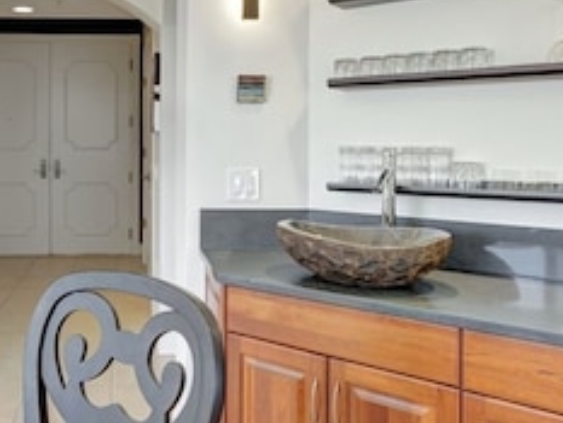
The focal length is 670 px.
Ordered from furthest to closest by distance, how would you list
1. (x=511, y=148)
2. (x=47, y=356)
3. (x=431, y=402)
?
(x=511, y=148) → (x=431, y=402) → (x=47, y=356)

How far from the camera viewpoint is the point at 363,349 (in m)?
1.88

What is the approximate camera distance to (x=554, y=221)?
222 centimetres

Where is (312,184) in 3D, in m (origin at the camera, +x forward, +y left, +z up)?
(2.63, -0.10, 0.11)

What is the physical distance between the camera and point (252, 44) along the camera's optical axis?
2.54 m

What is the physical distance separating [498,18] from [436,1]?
0.70ft

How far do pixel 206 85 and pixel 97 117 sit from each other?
5036 mm

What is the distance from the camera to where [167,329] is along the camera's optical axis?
1092 millimetres

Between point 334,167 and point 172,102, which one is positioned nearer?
point 334,167

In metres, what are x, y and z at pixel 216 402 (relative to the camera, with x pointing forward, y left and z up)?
(1.03, 0.11, -0.28)

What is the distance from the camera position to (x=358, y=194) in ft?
8.35

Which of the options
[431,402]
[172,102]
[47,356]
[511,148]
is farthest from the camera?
[172,102]

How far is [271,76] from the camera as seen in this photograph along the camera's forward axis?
2.57 meters

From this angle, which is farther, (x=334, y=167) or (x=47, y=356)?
(x=334, y=167)

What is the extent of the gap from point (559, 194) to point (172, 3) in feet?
8.13

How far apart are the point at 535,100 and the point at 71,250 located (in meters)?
6.01

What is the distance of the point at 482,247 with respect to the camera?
7.61 ft

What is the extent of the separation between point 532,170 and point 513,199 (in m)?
0.12

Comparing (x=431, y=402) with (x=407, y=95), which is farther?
(x=407, y=95)

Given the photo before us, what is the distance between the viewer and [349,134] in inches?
101

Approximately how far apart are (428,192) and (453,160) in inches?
5.3

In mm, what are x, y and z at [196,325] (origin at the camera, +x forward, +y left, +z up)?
(1059, 140, -175)

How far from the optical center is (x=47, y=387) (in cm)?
122
